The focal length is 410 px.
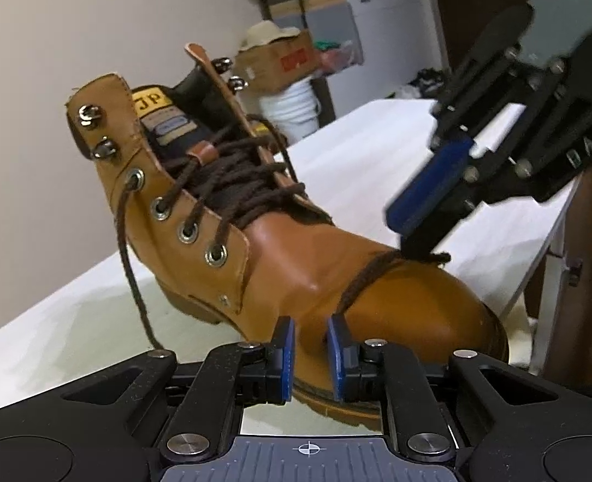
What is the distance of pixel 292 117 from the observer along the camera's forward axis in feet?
6.87

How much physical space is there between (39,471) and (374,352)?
3.16 inches

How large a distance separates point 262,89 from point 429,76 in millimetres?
1616

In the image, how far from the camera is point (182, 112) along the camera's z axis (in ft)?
0.79

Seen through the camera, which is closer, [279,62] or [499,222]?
[499,222]

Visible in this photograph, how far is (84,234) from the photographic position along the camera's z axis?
1679mm

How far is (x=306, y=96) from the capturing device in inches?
82.40

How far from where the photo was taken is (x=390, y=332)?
0.565 ft

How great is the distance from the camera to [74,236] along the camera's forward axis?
164.9cm

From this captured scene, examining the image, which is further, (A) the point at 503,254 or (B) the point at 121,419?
(A) the point at 503,254

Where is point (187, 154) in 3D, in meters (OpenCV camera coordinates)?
(-0.059, -0.046, 0.214)

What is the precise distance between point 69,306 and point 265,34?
1.96 m

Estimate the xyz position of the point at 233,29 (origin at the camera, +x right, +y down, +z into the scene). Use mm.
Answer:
(-348, -1146, 2020)

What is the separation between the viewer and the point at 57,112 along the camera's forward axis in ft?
4.78

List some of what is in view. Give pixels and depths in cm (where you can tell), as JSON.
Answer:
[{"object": "dark brown lace", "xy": [219, 172]}, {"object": "cardboard box", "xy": [279, 56], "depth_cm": 193.5}, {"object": "tan leather boot", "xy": [285, 249], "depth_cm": 20.1}, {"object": "white table", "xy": [34, 336], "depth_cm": 35.5}, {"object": "white bucket", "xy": [290, 106], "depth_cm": 206.6}]

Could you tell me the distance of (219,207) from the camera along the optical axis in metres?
0.21

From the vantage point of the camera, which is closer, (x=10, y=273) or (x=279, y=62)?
(x=10, y=273)

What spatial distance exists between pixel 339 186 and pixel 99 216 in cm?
157.6
